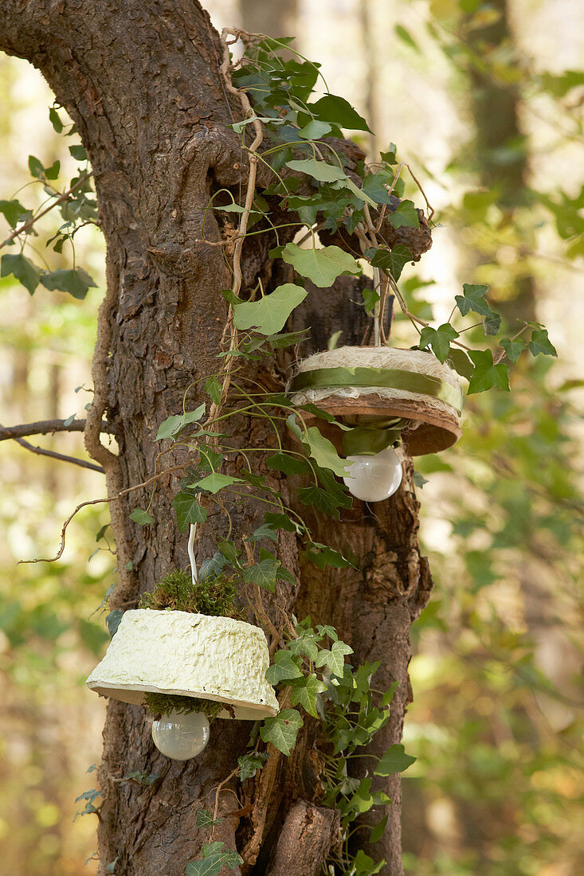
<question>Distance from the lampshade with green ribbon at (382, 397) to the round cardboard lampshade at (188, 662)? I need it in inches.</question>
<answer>12.8</answer>
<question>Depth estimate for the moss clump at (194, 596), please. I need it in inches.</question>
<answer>39.6</answer>
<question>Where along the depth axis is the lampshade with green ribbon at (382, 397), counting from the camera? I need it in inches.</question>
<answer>42.4</answer>
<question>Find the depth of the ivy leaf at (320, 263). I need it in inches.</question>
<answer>40.2</answer>
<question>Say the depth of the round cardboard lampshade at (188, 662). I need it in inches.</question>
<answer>36.5</answer>
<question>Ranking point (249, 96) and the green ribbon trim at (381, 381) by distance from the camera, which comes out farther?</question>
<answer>point (249, 96)</answer>
